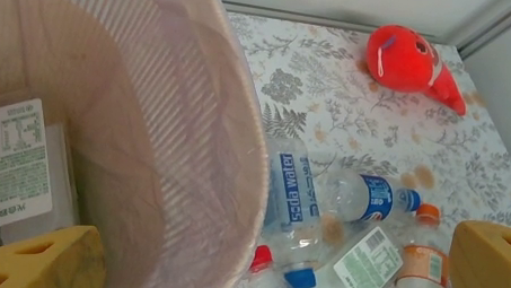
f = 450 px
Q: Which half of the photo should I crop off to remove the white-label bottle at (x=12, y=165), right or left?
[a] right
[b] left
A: b
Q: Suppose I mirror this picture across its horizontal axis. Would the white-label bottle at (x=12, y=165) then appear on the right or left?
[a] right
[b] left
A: b
